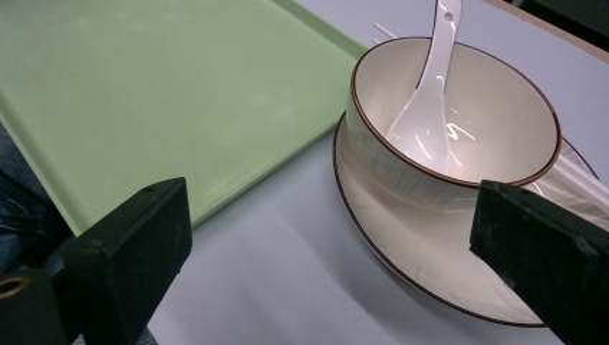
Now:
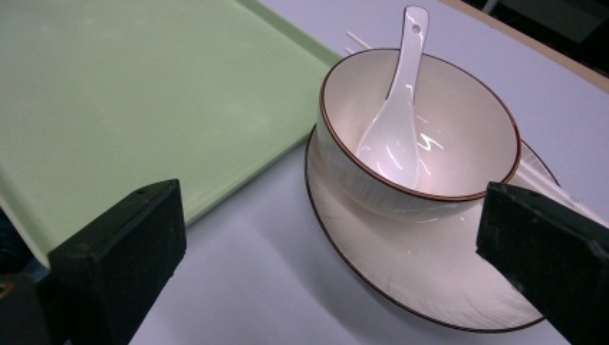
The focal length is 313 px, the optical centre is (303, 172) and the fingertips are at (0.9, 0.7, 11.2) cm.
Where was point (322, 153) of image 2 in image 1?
[351, 141]
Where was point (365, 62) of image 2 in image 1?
[395, 51]
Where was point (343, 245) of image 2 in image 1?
[373, 233]
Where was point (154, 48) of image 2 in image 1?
[183, 40]
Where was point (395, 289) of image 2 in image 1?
[424, 279]
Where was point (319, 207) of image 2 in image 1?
[348, 196]
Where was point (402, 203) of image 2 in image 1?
[435, 191]
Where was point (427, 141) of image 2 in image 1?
[457, 132]
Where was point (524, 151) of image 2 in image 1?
[563, 144]
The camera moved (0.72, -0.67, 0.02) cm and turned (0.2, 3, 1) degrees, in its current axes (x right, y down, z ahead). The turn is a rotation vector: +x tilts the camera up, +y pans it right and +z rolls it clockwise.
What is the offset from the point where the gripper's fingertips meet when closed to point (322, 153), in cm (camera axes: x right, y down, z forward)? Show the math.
In image 1: (351, 141)
Lens distortion: small
Corrected for the turn = (351, 141) rotated by (-0.2, -3, -1) degrees = (334, 142)
Shift in x = 334 − 322 = 12 px
Pixels from centre = 334 − 303 = 31 px
Depth = (focal length × move right − pixels from centre × move ahead) ÷ shift = (313 × 0.72 − 31 × 0.02) ÷ 12 = (225.36 − 0.62) ÷ 12 = 224.74 ÷ 12 = 18.7 cm
Right of the camera = (x − centre x) × depth ÷ focal length = (322 − 303) × 18.7 ÷ 313 = 1.1 cm
Down from the camera = (y − centre y) × depth ÷ focal length = (153 − 172) × 18.7 ÷ 313 = -1.1 cm
From the fingertips = (right, down, depth) − fingertips = (1.1, -1.1, 18.7) − (0.9, 0.7, 11.2) = (0.2, -1.8, 7.5) cm
Between the fingers? no
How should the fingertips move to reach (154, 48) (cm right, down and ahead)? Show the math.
In image 1: (183, 40)
Lens distortion: small
Corrected for the turn = (183, 40) rotated by (-0.2, -3, -1) degrees = (162, 41)
Shift in x = 162 − 154 = 8 px, too small to triangulate
Depth ≈ 27.7 cm
Right of the camera ≈ -13.3 cm
Down from the camera ≈ -11.1 cm
From the fingertips = (right, down, depth) − fingertips = (-13.3, -11.1, 27.7) − (0.9, 0.7, 11.2) = (-14.2, -11.8, 16.5) cm
Between the fingers? no
